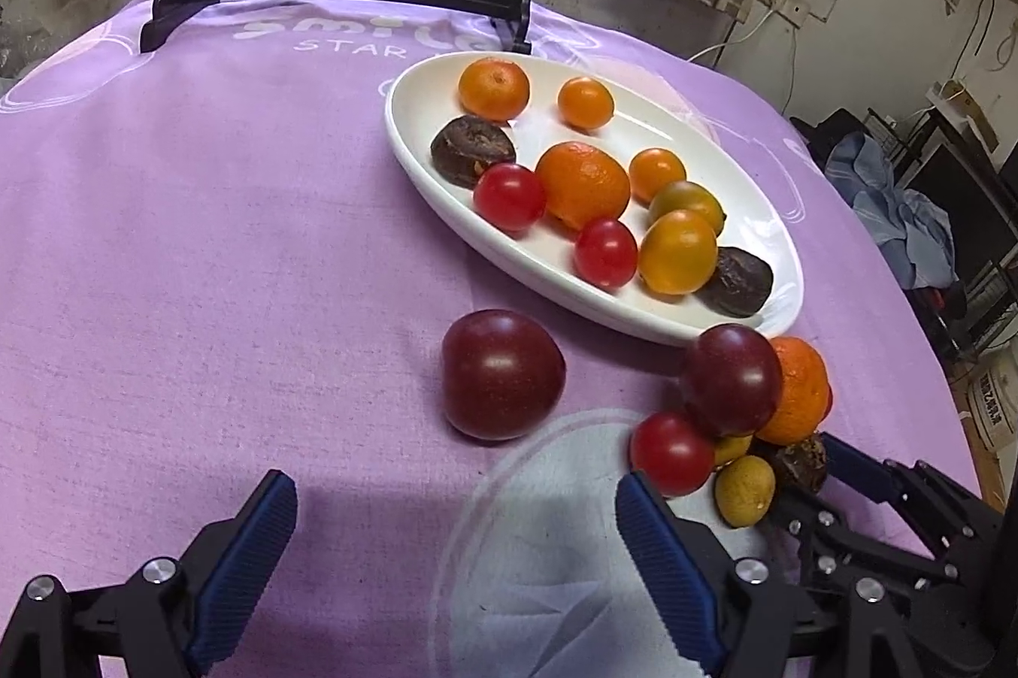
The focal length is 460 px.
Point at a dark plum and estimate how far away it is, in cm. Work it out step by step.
Location: (501, 374)
Edge pixels: (503, 309), (503, 442)
Size in the image = 442 - 309 = 133 px
Real size ≈ 4.1 cm
Depth = focal length * real size / size in the image = 460 * 4.1 / 133 = 14.2 cm
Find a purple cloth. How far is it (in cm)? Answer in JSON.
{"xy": [162, 283], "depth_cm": 15.6}
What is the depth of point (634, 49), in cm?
42.9
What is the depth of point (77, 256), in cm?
15.2
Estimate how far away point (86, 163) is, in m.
0.180
